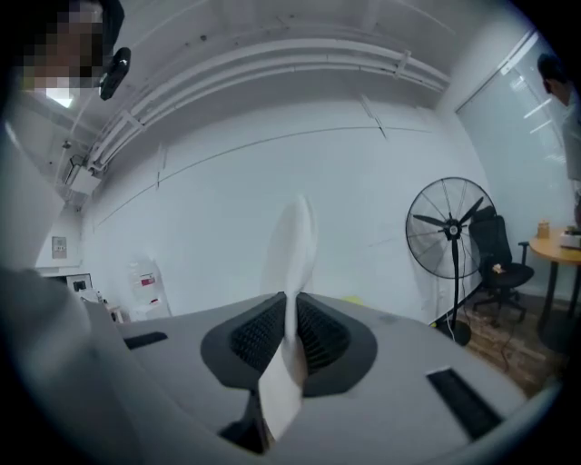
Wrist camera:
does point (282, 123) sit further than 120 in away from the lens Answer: Nope
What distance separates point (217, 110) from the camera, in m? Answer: 1.27 m
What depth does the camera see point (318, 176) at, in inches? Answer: 44 in
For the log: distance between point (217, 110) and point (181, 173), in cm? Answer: 92 cm
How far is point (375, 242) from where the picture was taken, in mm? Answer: 1045 mm
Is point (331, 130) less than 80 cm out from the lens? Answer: Nope
